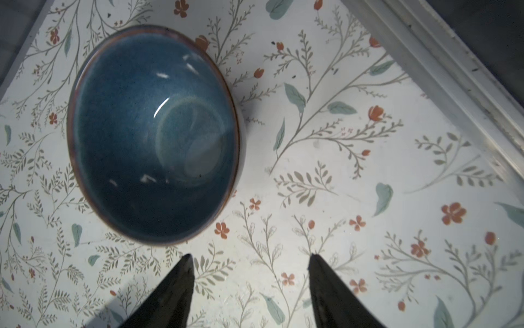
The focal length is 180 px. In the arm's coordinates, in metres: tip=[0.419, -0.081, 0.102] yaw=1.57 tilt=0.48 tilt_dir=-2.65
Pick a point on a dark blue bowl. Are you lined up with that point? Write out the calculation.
Dark blue bowl: at (153, 129)
Spot straight below the gripper: (272, 211)
Gap right in the picture ≈ -0.123 m
Gap up in the picture ≈ 0.076 m
Picture right, in the arm's axes = (cos(yaw), sin(yaw)) = (cos(1.57), sin(1.57)) = (0.001, 1.000)
Picture up, in the arm's axes = (-sin(yaw), cos(yaw)) = (-1.000, 0.001)
Move = gap right × picture right + gap up × picture up = -0.123 × (0.001, 1.000) + 0.076 × (-1.000, 0.001) = (-0.076, -0.123) m
Target = tip + move = (0.419, -0.081) + (-0.076, -0.123) = (0.343, -0.204) m
Distance to move = √((-0.076)² + (-0.123)²) = 0.145 m
Lined up (within 0.02 m)? 0.145 ≥ 0.02, so no
